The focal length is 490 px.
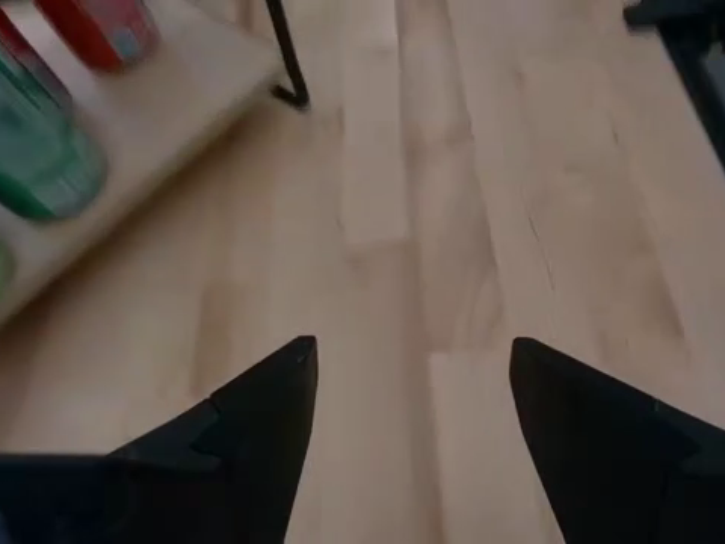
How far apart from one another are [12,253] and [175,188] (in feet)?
0.364

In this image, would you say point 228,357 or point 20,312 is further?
point 20,312

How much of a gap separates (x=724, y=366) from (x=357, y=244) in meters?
0.214

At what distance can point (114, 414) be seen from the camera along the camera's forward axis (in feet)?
0.948

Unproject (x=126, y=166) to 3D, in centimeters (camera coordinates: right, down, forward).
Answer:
(-15.4, -6.8, 32.1)

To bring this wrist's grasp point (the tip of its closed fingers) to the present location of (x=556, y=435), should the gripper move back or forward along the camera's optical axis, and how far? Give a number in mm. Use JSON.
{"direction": "back", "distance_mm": 24}

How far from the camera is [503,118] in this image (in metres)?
0.346

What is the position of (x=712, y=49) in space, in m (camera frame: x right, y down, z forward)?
(0.253, -0.161, 0.346)

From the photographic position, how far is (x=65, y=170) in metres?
0.281

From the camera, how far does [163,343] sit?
306mm

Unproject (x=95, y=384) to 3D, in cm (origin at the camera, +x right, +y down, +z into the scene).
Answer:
(-16.3, 6.9, 30.0)

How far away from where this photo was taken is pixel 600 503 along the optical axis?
72 millimetres

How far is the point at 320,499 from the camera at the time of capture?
249 mm

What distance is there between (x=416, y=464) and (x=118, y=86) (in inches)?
13.00

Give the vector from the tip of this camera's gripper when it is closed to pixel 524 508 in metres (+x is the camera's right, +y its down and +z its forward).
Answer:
(0.066, 0.094, 0.123)

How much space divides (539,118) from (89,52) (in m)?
0.322

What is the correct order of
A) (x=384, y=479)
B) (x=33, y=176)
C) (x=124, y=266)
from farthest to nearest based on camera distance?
(x=124, y=266) → (x=33, y=176) → (x=384, y=479)

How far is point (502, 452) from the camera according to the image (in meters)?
0.245

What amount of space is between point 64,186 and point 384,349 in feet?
0.681

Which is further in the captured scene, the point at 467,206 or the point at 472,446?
the point at 467,206

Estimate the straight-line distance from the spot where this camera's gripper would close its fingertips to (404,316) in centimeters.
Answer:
18.0

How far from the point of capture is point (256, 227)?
336 millimetres

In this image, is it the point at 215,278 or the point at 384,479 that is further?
the point at 215,278

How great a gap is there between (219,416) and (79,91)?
38.3 cm

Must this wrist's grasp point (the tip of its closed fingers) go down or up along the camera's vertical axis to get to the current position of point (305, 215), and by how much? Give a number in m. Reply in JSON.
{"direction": "up", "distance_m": 0.058}

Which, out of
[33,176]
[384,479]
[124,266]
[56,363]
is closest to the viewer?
[384,479]

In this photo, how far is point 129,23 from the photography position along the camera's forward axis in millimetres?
346
